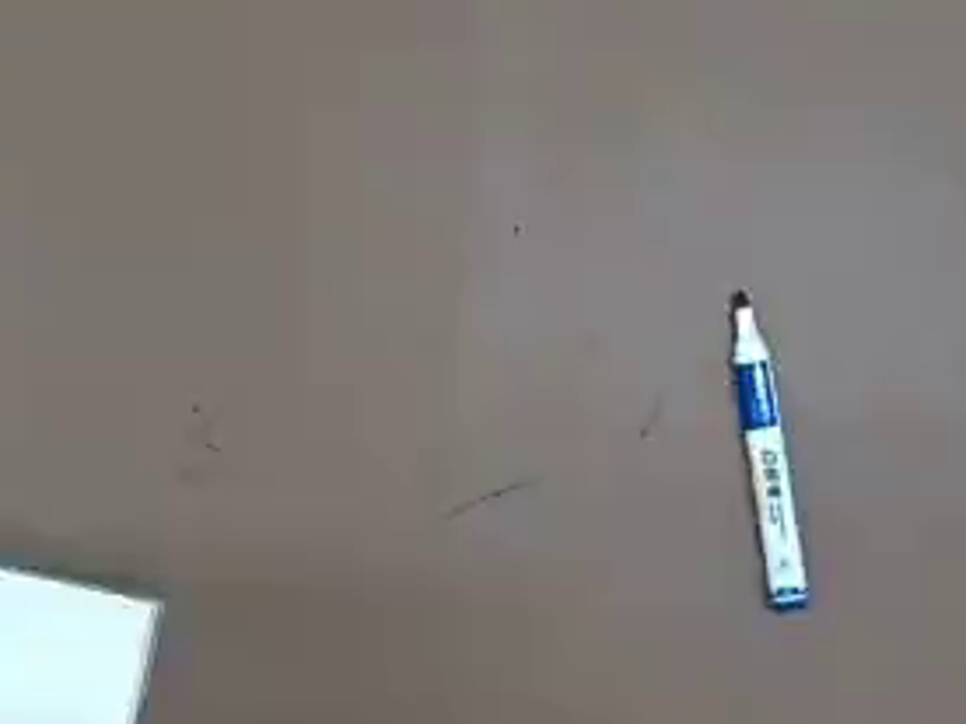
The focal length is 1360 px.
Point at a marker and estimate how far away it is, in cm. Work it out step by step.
Location: (750, 358)
Opposite edges: (742, 294), (790, 609)
Apparent size = √((790 − 742)² + (609 − 294)²) = 319 px
Actual size ≈ 13.6 cm
Depth = focal length × actual size ÷ apparent size = 1360 × 13.6 ÷ 319 = 58.0 cm
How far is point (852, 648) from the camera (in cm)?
59.6
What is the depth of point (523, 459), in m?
0.584
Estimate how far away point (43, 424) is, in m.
0.576
